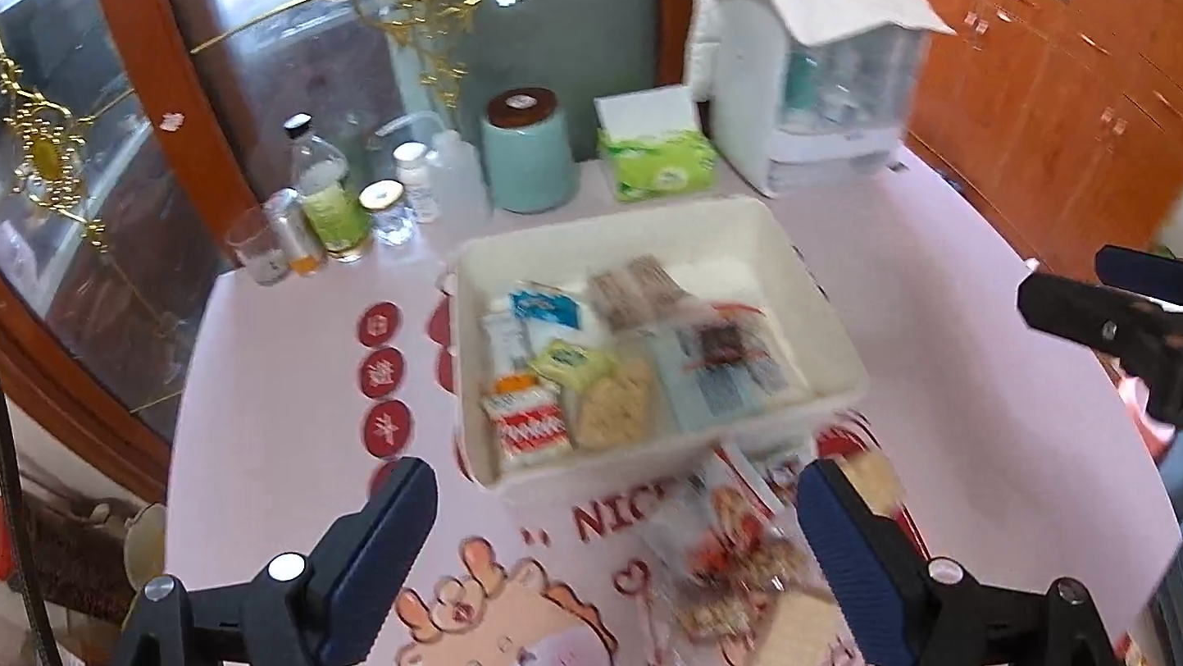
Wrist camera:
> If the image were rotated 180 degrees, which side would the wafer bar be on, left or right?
Left
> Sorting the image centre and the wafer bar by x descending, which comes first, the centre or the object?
The object
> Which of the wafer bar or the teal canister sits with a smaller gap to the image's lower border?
The wafer bar
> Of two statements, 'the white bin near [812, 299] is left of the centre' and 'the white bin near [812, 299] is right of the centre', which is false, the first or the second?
The first
